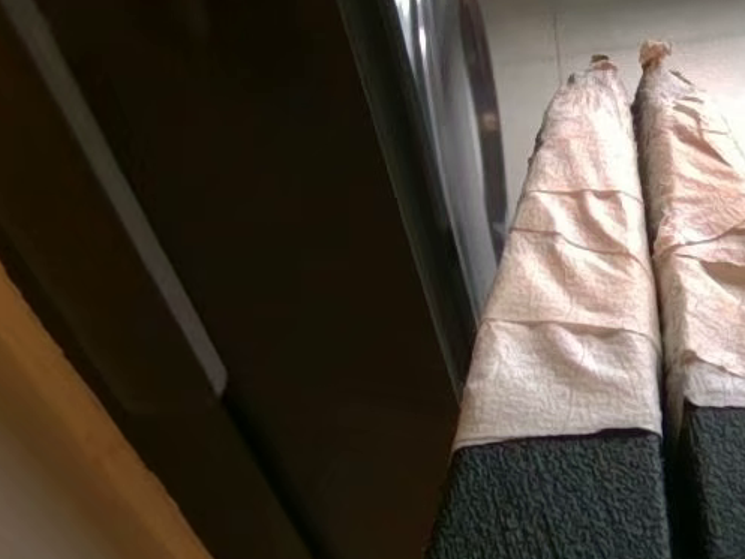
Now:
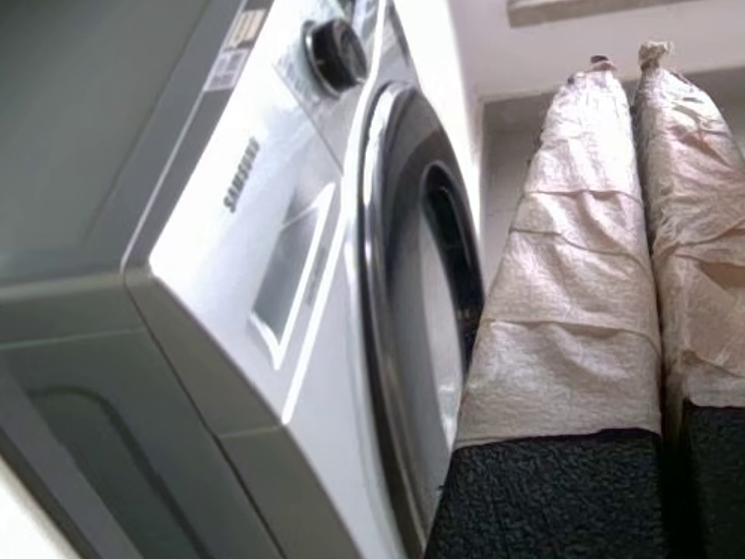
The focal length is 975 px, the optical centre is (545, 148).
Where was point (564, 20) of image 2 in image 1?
out of view
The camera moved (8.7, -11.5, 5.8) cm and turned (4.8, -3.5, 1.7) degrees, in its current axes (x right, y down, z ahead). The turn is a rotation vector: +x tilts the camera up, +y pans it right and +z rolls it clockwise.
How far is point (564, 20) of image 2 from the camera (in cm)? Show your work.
Match in image 1: out of view, so can't triangulate
Depth ≈ 181.4 cm
